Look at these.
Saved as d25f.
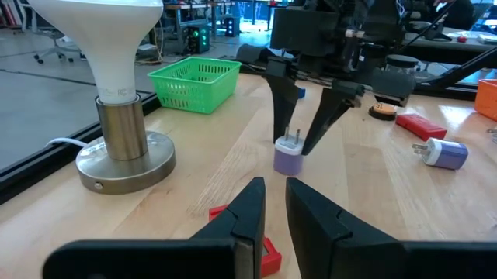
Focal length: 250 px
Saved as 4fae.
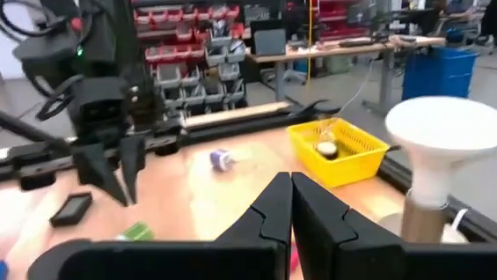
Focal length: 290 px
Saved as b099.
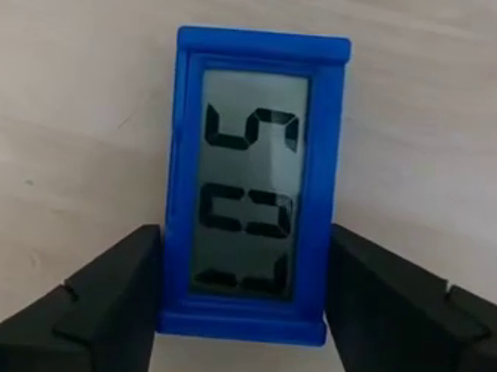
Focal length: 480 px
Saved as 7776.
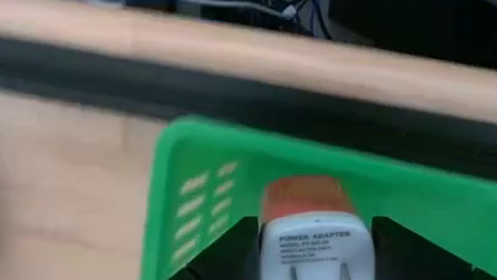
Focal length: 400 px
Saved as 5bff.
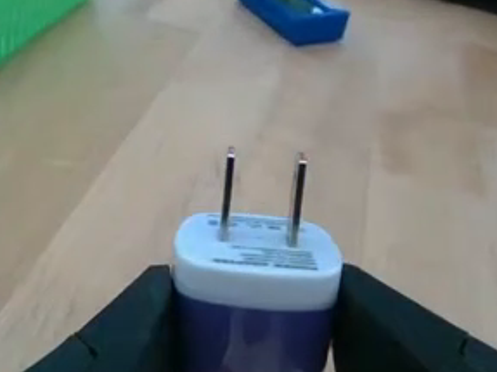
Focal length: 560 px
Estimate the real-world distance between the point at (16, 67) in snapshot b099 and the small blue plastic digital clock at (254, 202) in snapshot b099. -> 66 mm
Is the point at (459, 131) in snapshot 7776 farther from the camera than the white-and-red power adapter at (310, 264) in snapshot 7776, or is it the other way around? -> the point at (459, 131) in snapshot 7776
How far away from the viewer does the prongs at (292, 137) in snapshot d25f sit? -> 280 mm
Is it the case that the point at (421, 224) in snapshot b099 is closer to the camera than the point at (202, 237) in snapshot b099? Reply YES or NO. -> NO
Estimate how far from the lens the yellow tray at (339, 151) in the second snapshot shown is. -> 544 mm
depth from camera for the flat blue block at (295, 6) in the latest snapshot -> 314 mm
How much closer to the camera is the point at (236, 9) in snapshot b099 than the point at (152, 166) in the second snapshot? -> 459 mm
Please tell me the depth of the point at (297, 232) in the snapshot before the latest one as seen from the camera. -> 92 mm
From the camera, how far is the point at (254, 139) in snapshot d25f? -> 345 mm
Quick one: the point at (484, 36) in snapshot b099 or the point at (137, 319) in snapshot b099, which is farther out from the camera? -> the point at (484, 36) in snapshot b099
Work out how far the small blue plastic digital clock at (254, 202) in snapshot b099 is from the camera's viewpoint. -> 98 mm
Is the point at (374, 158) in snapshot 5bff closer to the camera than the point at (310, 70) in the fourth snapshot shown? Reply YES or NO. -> NO
